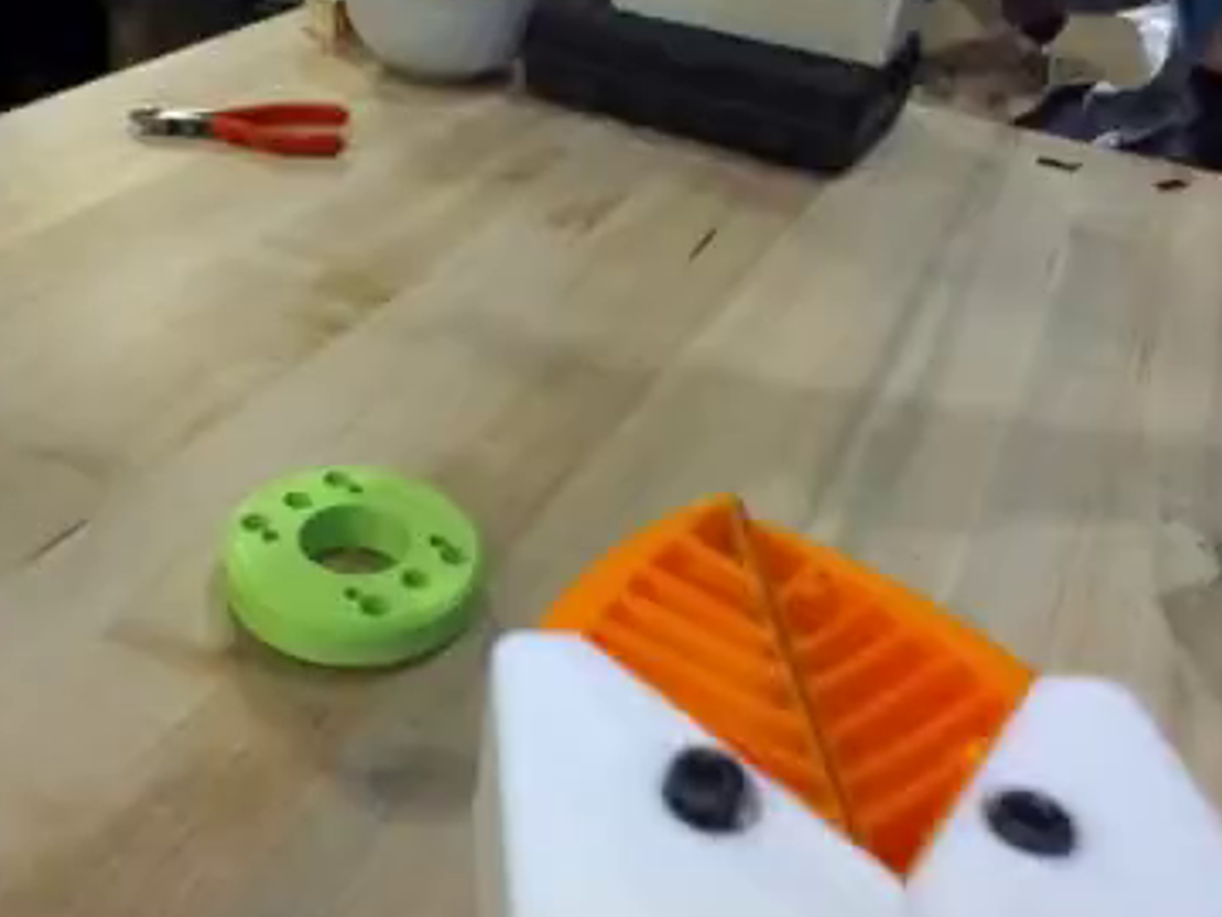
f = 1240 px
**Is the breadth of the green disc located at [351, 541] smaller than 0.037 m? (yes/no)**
No

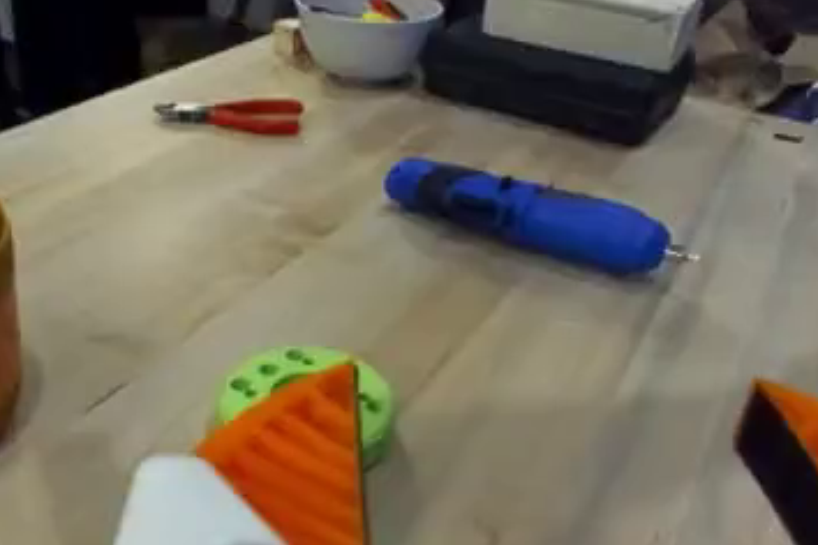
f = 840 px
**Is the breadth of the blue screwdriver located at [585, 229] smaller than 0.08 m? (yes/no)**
Yes

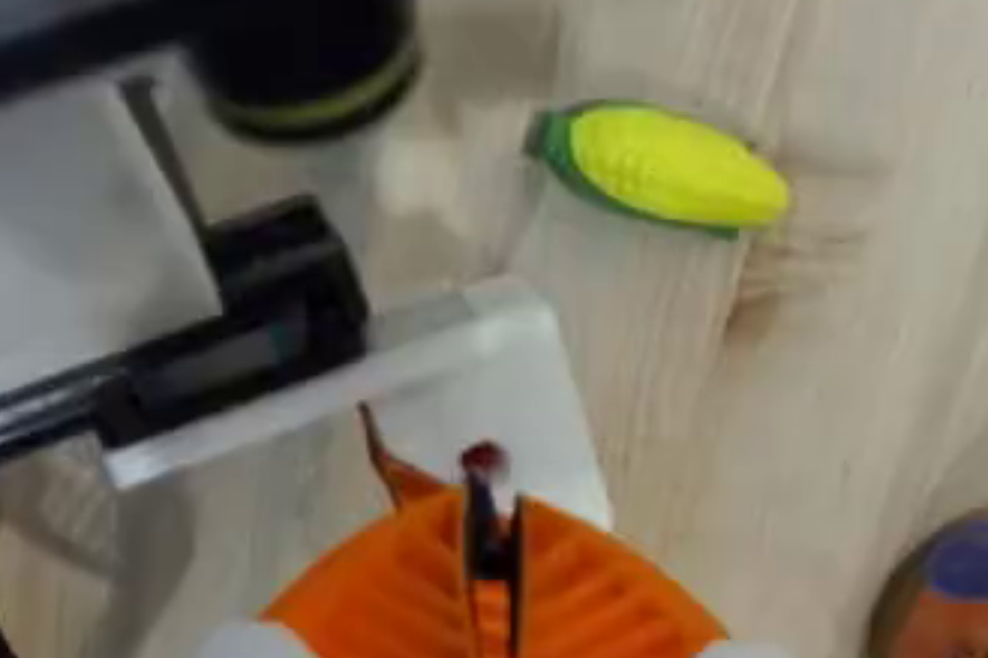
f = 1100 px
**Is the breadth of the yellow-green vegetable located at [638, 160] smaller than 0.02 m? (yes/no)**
No

